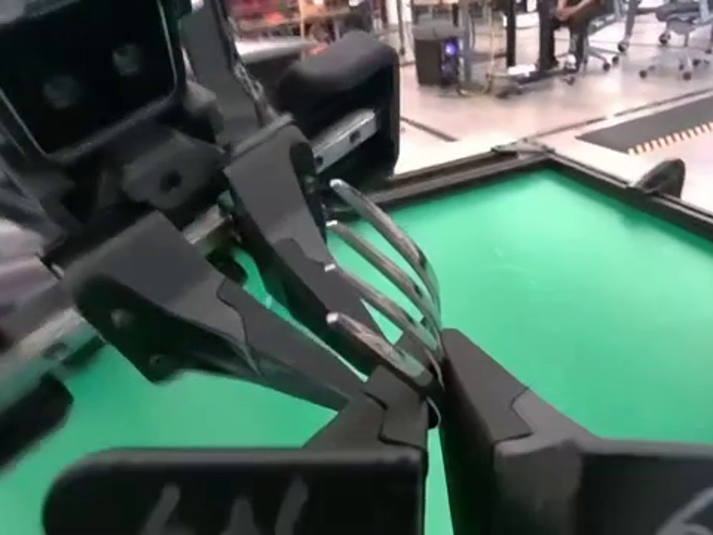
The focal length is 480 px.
point-to-point distance the surface at (541,80)–the surface at (61,456) (centimetres): 483
the surface at (259,225) depth value (centimetres): 14
the surface at (187,234) z distance from camera (centimetres): 15
depth at the surface at (61,456) (centimetres): 32
depth reading for the surface at (542,104) (centimetres): 385
distance camera to the surface at (375,61) (centimetres): 17
